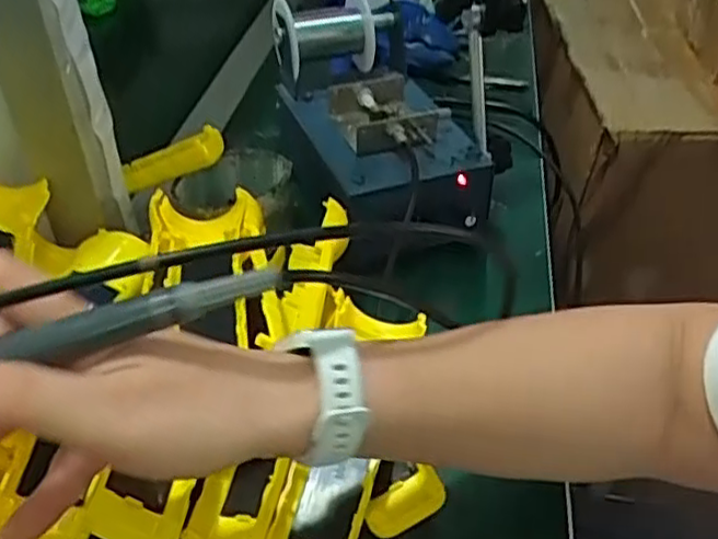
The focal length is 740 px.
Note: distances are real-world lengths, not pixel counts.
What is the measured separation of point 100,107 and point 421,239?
0.228 metres

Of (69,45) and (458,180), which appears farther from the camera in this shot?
(458,180)

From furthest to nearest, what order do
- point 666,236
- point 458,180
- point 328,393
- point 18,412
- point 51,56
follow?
point 666,236
point 458,180
point 51,56
point 328,393
point 18,412

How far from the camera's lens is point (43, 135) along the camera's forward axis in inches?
18.03

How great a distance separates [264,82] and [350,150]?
190 millimetres

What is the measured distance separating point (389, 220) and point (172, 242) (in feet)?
0.472

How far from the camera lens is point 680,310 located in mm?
341

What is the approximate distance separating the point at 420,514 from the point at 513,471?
0.068 meters

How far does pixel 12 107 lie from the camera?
0.452m

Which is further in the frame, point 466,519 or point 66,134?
point 66,134

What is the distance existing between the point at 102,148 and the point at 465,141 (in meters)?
0.249

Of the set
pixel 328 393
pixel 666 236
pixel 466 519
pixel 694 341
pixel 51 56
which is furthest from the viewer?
pixel 666 236

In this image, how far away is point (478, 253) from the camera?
21.24 inches

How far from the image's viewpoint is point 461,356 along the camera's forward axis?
0.305m

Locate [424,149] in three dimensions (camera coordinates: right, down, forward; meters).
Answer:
(0.046, -0.085, 0.522)

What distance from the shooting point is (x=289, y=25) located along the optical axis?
1.884ft

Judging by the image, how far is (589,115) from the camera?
0.736m

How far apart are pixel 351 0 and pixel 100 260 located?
0.313 meters

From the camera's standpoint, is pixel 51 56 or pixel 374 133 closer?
pixel 51 56

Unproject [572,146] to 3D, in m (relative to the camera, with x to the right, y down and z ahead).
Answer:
(0.241, -0.139, 0.824)

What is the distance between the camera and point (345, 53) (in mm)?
629

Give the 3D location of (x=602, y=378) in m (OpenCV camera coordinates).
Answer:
(0.107, 0.048, 0.321)

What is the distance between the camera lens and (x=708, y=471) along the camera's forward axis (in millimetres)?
332
